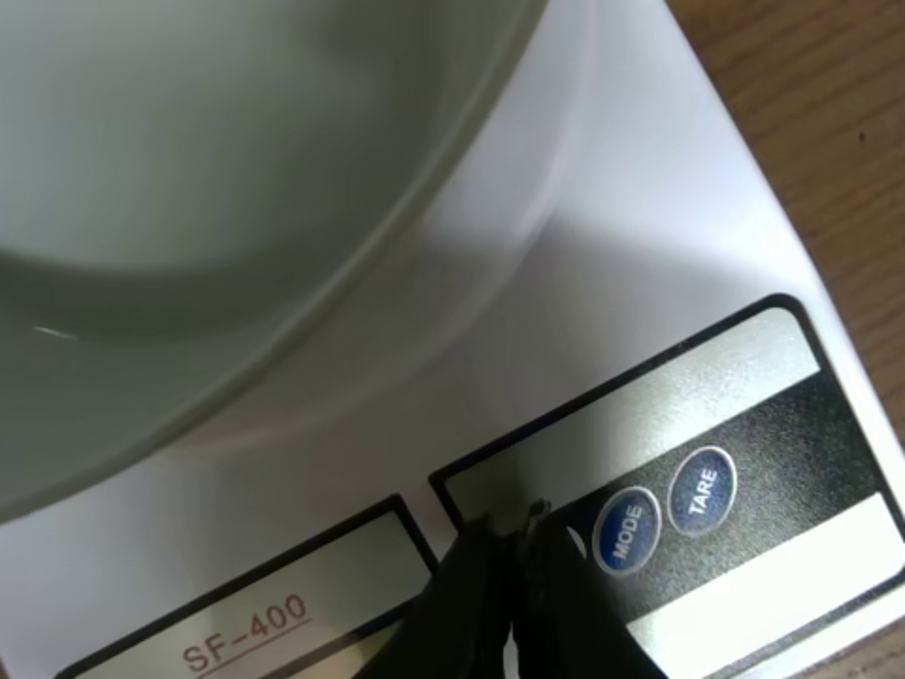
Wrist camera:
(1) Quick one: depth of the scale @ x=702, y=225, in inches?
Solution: 4.0 inches
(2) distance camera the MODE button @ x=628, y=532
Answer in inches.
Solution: 4.1 inches
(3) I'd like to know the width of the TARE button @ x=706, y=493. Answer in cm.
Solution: 1.1 centimetres
